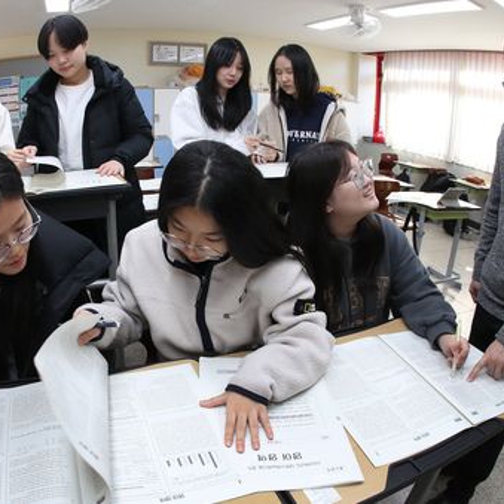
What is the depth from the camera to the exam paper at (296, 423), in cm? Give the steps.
Edges: (200, 359), (363, 479)
True span across the view ≈ 37.8 cm
Span in the image = √((363 - 200)² + (479 - 359)²) = 202 px
Focal length ≈ 460 px
Depth = focal length × true span / span in the image = 460 × 37.8 / 202 = 86.1 cm
